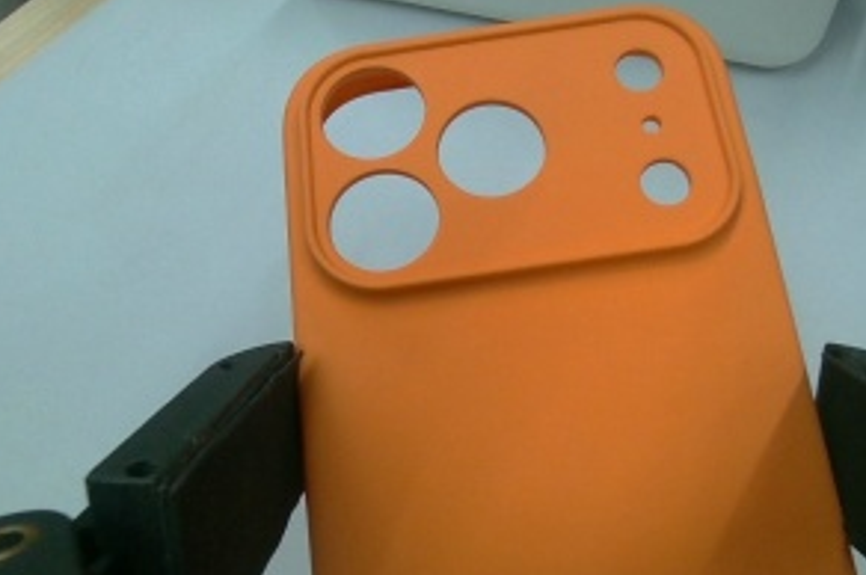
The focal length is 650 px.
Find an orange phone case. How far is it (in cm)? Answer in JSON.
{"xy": [579, 543], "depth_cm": 8.1}
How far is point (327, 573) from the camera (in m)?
0.082
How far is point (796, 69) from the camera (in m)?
0.265
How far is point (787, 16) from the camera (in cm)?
24.1
